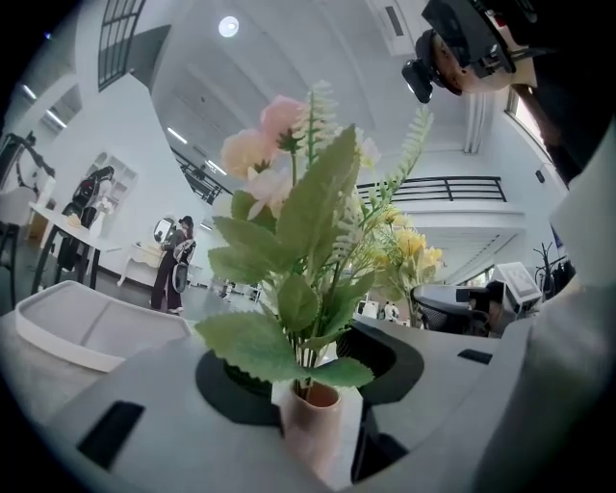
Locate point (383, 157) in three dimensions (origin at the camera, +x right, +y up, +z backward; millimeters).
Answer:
(2075, 2466, -3465)

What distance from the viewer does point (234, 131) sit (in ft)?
14.41

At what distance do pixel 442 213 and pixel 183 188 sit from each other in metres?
4.97

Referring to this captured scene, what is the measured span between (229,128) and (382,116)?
17.619 feet

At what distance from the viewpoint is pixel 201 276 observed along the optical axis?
4.29 m

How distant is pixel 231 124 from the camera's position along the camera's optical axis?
413.3 centimetres

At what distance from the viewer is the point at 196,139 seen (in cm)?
444.7

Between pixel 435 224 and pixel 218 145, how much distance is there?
7749 millimetres

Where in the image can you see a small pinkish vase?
[313,424]

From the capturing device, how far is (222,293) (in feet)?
15.18

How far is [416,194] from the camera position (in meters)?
2.54

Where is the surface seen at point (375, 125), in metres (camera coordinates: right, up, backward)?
(1.998, 3.613, -3.431)

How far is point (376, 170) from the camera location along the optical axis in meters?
3.55

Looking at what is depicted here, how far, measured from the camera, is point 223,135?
14.773ft
